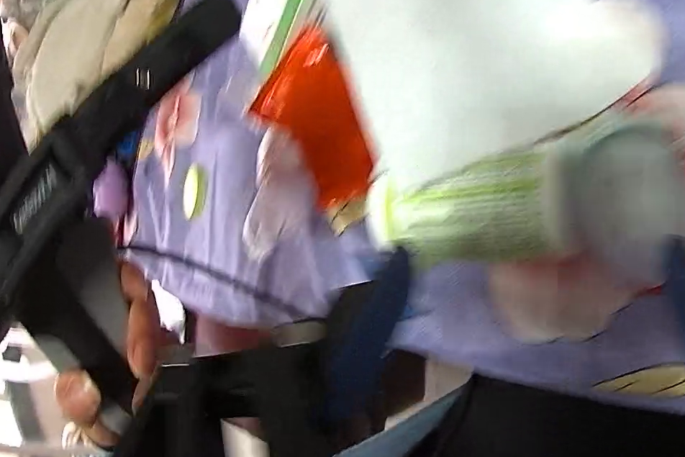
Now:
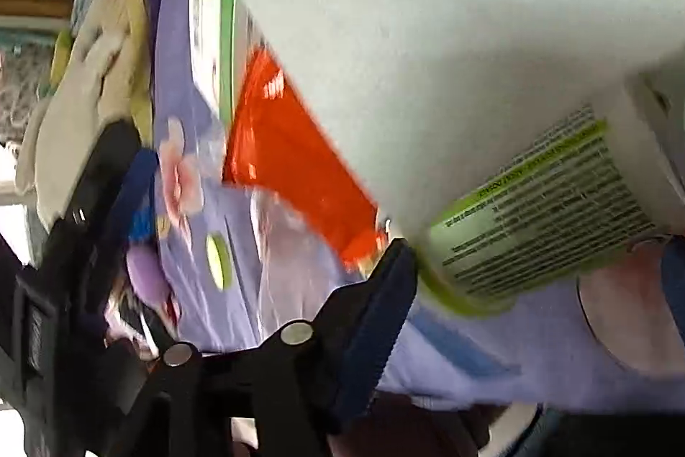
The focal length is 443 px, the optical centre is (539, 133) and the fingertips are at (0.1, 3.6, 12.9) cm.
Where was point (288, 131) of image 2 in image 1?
[311, 95]
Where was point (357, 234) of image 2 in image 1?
[337, 184]
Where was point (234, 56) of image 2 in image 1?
[292, 27]
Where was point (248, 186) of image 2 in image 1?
[272, 121]
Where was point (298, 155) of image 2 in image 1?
[313, 115]
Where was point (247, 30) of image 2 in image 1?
[307, 11]
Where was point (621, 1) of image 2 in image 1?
[570, 66]
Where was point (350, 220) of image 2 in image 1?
[337, 171]
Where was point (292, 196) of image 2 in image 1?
[302, 142]
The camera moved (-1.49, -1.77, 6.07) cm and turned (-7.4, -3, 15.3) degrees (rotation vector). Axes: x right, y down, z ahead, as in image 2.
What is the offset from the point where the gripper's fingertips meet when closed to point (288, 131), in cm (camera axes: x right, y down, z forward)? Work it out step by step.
Same point in image 1: (311, 95)
Lens distortion: large, but it has little effect on this depth
With the camera's turn undone = (311, 95) rotated by (7.4, 3, -15.3) degrees = (328, 97)
Shift in x = 328 - 288 = 40 px
Pixels from centre = 328 - 539 = -211 px
Depth = (focal length × move right - pixels from centre × move ahead) / shift = (443 × (-1.49) - (-211) × 6.07) / 40 = (-660.07 - (-1280.77)) / 40 = 620.7 / 40 = 15.5 cm
Right of the camera ≈ -9.9 cm
Down from the camera ≈ -0.1 cm
Offset = (right, down, depth) - fingertips = (-9.9, -0.1, 15.5) - (0.1, 3.6, 12.9) = (-10.0, -3.7, 2.6) cm
Between the fingers? no
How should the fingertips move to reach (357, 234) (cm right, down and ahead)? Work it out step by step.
Same point in image 1: (337, 184)
Lens distortion: large, but it has little effect on this depth
With the camera's turn undone = (337, 184) rotated by (7.4, 3, -15.3) degrees = (379, 173)
Shift in y = 173 - 234 = -61 px
Pixels from centre = 173 - 133 = 40 px
Depth = (focal length × move down - pixels from centre × move ahead) / shift = (443 × (-1.77) - 40 × 6.07) / (-61) = (-784.11 - 242.8) / (-61) = -1026.91 / (-61) = 16.8 cm
Right of the camera ≈ -7.5 cm
Down from the camera ≈ 4.1 cm
Offset = (right, down, depth) - fingertips = (-7.5, 4.1, 16.8) - (0.1, 3.6, 12.9) = (-7.6, 0.5, 3.9) cm
Between the fingers? no
